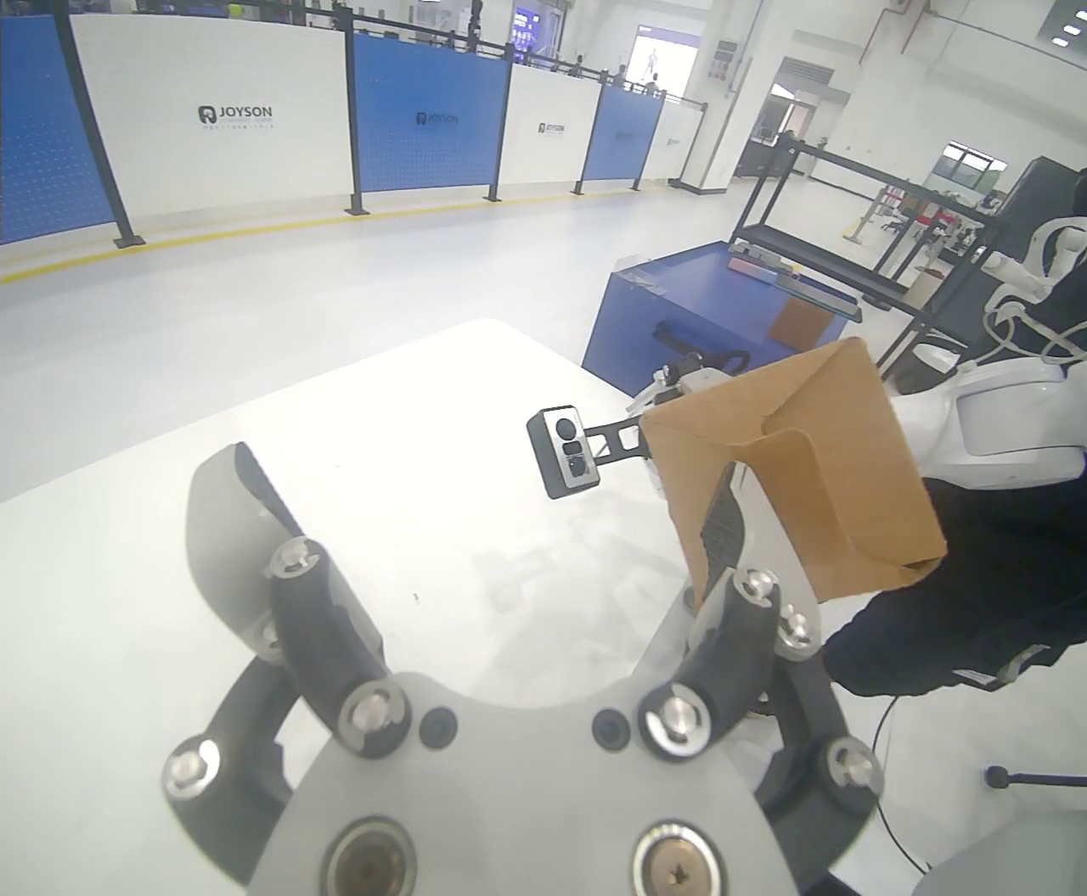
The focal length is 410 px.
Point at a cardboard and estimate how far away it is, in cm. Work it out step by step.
Pixel: (813, 421)
Edge pixels: (753, 371), (831, 598)
Size in the image = √((831 − 753)² + (598 − 371)²) = 240 px
Physical size ≈ 8.8 cm
Distance = focal length × physical size ÷ size in the image = 410 × 8.8 ÷ 240 = 15.0 cm
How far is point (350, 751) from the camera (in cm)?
5.1
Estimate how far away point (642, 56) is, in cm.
498.8
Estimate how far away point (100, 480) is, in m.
0.44
